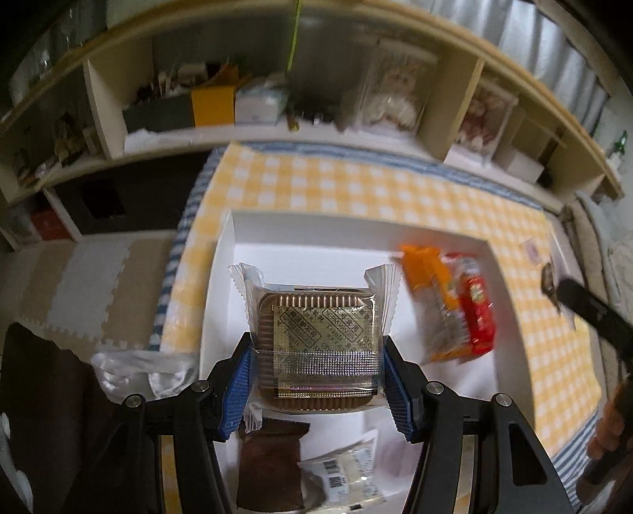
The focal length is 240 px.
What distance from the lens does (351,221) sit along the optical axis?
24.3cm

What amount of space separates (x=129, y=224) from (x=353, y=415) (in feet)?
2.259

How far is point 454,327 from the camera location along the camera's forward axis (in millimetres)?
211

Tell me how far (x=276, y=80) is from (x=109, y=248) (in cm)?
62.3

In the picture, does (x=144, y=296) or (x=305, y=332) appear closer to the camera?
(x=305, y=332)

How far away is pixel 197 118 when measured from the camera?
0.371m

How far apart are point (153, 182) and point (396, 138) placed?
1.735 ft

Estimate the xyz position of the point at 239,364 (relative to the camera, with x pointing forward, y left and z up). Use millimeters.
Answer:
(88, 31, -35)

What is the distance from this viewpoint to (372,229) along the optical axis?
25.2 centimetres

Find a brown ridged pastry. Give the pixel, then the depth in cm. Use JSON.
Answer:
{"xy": [317, 340], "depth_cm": 10.2}

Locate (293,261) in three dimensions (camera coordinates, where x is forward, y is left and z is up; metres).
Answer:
(0.245, 0.025, 0.014)

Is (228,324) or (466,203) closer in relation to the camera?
(228,324)

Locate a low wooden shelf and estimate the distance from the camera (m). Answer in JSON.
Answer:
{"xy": [317, 131], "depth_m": 0.408}

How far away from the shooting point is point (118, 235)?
52.7cm

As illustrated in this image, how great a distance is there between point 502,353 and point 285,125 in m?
0.517

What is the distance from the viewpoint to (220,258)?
187mm

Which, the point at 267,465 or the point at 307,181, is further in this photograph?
the point at 307,181

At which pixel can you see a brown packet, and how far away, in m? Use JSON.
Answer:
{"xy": [273, 467], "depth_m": 0.143}

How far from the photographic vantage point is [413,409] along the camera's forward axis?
0.216ft

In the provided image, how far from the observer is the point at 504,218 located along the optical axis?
366 millimetres

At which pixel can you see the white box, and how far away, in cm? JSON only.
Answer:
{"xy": [285, 229], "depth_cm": 24.0}
